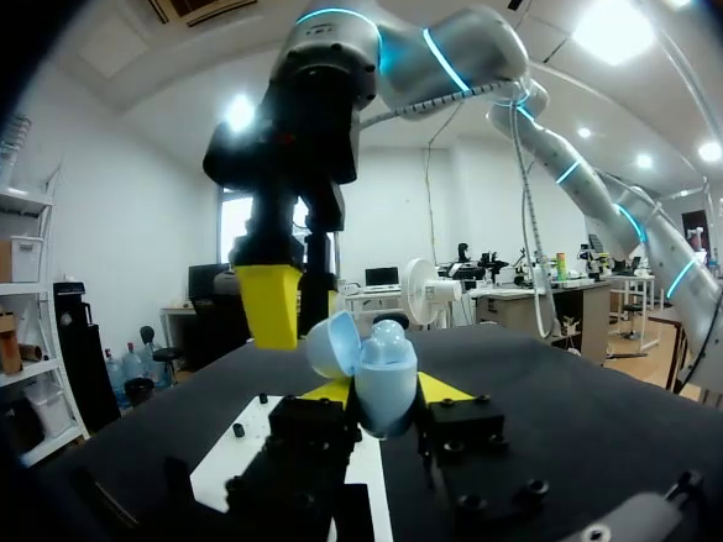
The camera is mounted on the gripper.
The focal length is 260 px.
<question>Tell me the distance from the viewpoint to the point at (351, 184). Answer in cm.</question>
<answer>It's roughly 281.2 centimetres from the lens.</answer>
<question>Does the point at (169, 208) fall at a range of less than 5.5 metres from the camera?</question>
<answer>yes</answer>
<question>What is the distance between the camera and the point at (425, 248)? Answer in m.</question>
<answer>Somewhere near 2.761 metres.</answer>
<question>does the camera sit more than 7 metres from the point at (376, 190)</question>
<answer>no</answer>
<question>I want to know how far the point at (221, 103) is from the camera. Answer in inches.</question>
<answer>64.4 inches, roughly.</answer>
